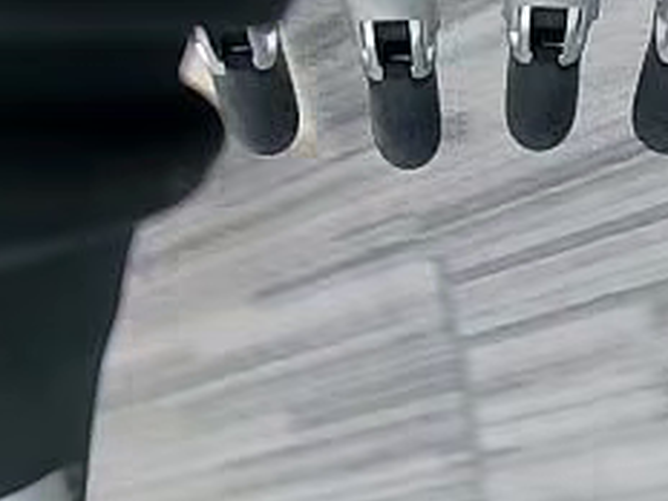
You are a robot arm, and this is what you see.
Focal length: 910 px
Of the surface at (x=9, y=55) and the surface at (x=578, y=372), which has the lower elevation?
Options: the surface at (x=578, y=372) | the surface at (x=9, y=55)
the surface at (x=578, y=372)
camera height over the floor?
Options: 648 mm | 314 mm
648 mm
